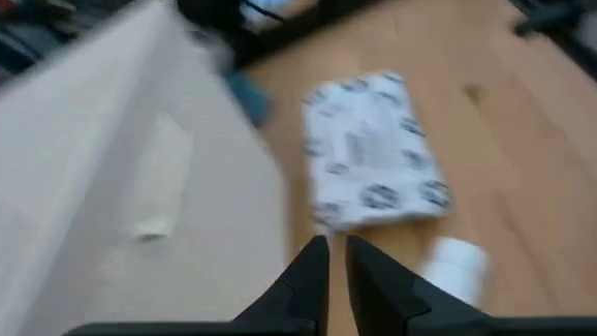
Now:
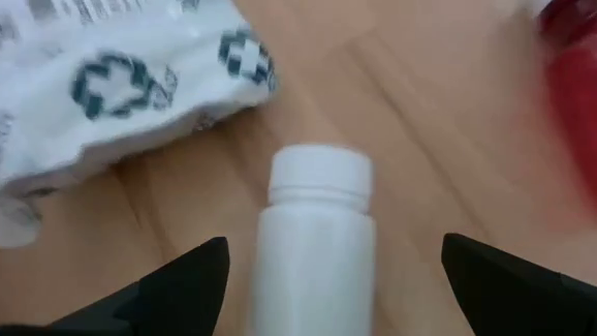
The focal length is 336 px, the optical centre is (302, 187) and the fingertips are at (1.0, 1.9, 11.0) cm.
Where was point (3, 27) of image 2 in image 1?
[345, 167]
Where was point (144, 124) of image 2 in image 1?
[388, 214]
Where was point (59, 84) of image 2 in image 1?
[359, 192]
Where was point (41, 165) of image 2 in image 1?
[349, 220]
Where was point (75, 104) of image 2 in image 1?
[364, 201]
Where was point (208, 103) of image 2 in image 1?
[416, 212]
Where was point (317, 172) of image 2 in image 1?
[456, 251]
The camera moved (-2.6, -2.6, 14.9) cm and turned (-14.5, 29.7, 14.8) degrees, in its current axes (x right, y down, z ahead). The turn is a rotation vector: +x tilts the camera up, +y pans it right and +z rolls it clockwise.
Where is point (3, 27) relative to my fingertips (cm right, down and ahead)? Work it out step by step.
Same point in image 1: (345, 167)
Lens distortion: small
Without the rotation = (345, 167) rotated by (14.5, -29.7, -14.8) degrees = (142, 85)
Parallax in x = 142 - 3 = 139 px
Pixels from centre = 142 - 302 = -160 px
Depth = (focal length * move right - pixels from centre * move ahead) / parallax = (336 * (-2.6) - (-160) * 14.9) / 139 = (-873.6 - (-2384)) / 139 = 1510.4 / 139 = 10.9 cm
Right of the camera = (x - centre x) * depth / focal length = (3 - 302) * 10.9 / 336 = -9.7 cm
Down from the camera = (y - centre y) * depth / focal length = (27 - 187) * 10.9 / 336 = -5.2 cm
From the fingertips = (right, down, depth) - fingertips = (-9.7, -5.2, 10.9) - (1.0, 1.9, 11.0) = (-10.7, -7.1, -0.1) cm
Would closing now pinch that exact spot? no
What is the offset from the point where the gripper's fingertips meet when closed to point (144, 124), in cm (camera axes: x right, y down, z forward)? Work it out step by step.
Same point in image 1: (388, 214)
Lens distortion: small
Without the rotation = (388, 214) rotated by (14.5, -29.7, -14.8) degrees = (203, 127)
Parallax in x = 203 - 144 = 59 px
Pixels from centre = 203 - 302 = -99 px
Depth = (focal length * move right - pixels from centre * move ahead) / parallax = (336 * (-2.6) - (-99) * 14.9) / 59 = (-873.6 - (-1475.1)) / 59 = 601.5 / 59 = 10.2 cm
Right of the camera = (x - centre x) * depth / focal length = (144 - 302) * 10.2 / 336 = -4.8 cm
Down from the camera = (y - centre y) * depth / focal length = (124 - 187) * 10.2 / 336 = -1.9 cm
From the fingertips = (right, down, depth) - fingertips = (-4.8, -1.9, 10.2) - (1.0, 1.9, 11.0) = (-5.8, -3.8, -0.8) cm
Would closing now pinch that exact spot? no
